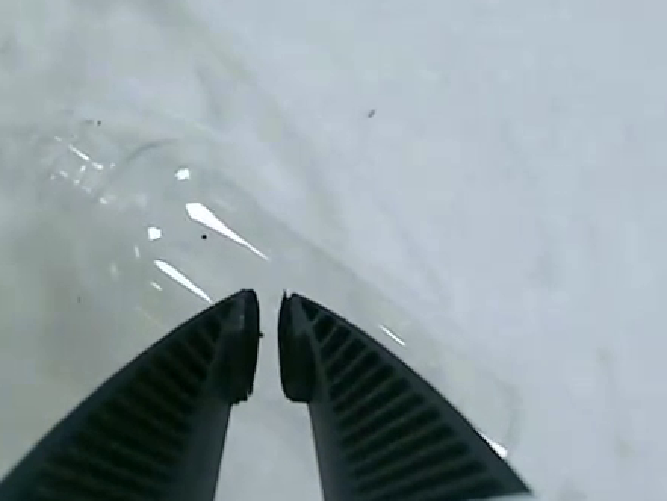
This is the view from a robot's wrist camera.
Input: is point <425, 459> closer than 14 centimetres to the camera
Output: yes
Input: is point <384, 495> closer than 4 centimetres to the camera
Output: no
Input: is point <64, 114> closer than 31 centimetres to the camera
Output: yes
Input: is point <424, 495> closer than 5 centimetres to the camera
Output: no
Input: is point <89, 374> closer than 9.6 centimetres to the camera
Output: no
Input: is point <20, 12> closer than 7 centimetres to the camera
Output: no
